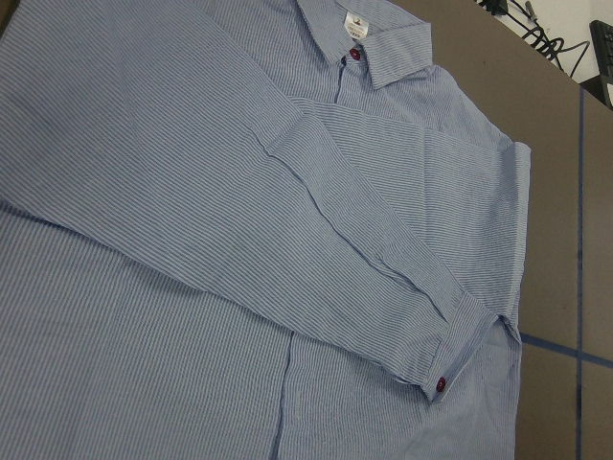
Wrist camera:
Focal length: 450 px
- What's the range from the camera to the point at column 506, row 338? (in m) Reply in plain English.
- The point at column 506, row 338 has a depth from the camera of 0.484 m.
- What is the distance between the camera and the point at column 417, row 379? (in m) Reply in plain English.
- In this image, the depth of the point at column 417, row 379 is roughly 0.391 m.
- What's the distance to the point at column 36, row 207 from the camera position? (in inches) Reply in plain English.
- From the viewpoint of this photo, the point at column 36, row 207 is 10.8 in away.
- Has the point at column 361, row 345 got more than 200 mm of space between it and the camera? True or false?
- true
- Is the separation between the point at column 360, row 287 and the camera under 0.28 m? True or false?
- false
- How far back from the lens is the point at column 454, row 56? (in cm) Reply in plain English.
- In camera coordinates, the point at column 454, row 56 has a depth of 52.4 cm.
